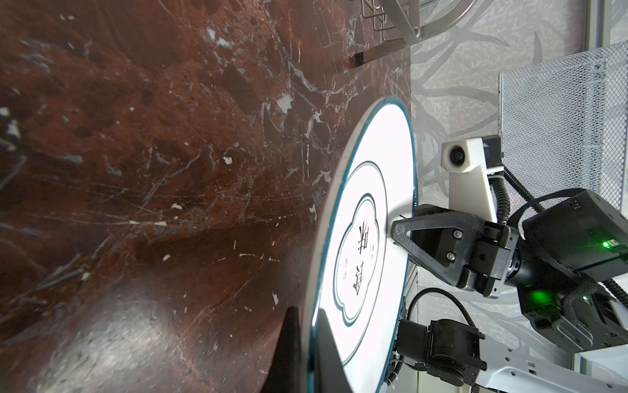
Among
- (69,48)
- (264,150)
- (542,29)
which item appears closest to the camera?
(69,48)

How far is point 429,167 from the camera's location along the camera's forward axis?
0.69 metres

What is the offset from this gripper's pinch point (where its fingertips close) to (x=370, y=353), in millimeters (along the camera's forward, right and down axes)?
(82, 47, 67)

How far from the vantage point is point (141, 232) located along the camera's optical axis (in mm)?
110

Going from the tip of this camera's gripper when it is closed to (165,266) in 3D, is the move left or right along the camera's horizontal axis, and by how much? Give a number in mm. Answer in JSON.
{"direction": "left", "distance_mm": 78}

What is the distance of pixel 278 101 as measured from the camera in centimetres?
18.8

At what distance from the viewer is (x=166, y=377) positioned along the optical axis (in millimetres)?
119

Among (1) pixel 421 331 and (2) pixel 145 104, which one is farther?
(1) pixel 421 331

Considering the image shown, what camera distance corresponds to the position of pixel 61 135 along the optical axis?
0.287ft

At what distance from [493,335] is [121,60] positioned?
0.92m

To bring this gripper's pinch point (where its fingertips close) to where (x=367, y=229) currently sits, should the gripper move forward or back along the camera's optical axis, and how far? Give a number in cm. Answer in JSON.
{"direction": "forward", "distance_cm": 6.4}

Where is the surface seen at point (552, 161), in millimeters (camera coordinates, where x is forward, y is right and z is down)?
(529, 575, -76)

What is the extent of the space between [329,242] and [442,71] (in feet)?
2.48

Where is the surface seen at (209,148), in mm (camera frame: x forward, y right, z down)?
(138, -65, -28)

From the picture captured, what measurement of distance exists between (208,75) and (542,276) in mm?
358

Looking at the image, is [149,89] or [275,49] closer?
[149,89]

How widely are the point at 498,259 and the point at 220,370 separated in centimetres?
23.9

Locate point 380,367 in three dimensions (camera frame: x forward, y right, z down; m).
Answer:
(0.186, 0.057, 0.135)

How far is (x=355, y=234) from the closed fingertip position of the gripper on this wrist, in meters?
0.06

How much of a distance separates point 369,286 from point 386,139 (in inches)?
4.13

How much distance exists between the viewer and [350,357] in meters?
0.15

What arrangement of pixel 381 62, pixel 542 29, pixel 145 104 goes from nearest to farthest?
pixel 145 104, pixel 381 62, pixel 542 29

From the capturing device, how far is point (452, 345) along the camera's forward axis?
37.8 cm

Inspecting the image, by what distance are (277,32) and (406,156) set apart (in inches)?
5.73

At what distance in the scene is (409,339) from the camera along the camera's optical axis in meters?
0.43

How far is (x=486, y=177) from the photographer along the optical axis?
0.22m

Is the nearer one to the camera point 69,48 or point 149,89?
point 69,48
